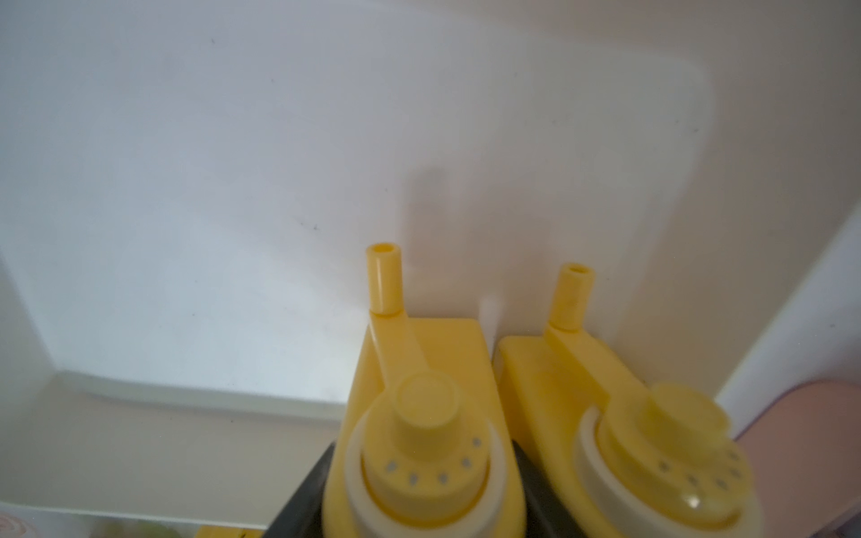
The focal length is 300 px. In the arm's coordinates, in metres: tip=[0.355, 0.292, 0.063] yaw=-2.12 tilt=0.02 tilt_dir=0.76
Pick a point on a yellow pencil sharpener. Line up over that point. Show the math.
Yellow pencil sharpener: pixel (635, 454)
Spot straight below the gripper: (426, 350)
Gap right in the image ≈ 0.046 m
Gap up in the image ≈ 0.026 m, ignoring height (the point only appears below the landing spot because of the viewpoint)
Image right, in the arm's axes = (cos(yaw), sin(yaw)) = (cos(-2.12), sin(-2.12)) = (-0.522, -0.853)
Image up, in the arm's axes = (-sin(yaw), cos(yaw)) = (0.853, -0.522)
Move = gap right · image right + gap up · image up = 0.046 · (-0.522, -0.853) + 0.026 · (0.853, -0.522) = (-0.002, -0.053) m
Goal = tip + move = (0.355, 0.292) + (-0.002, -0.053) = (0.353, 0.239) m
Distance to move = √((-0.002)² + (-0.053)²) = 0.053 m
Lined up before the move (within 0.02 m)? 0.053 ≥ 0.02, so no
